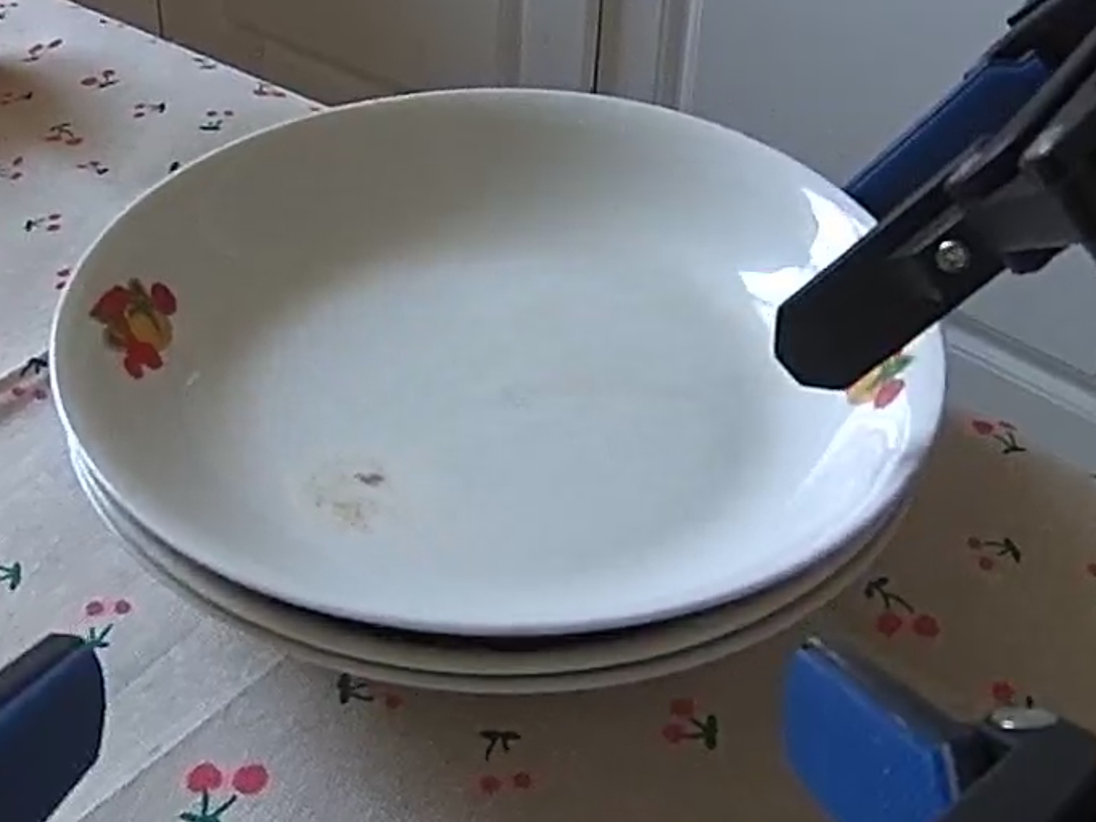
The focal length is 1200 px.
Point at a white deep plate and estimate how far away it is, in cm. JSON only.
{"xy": [438, 365], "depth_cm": 27.2}
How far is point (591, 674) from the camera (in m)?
0.179
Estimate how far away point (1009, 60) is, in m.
0.246
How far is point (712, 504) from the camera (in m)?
0.237
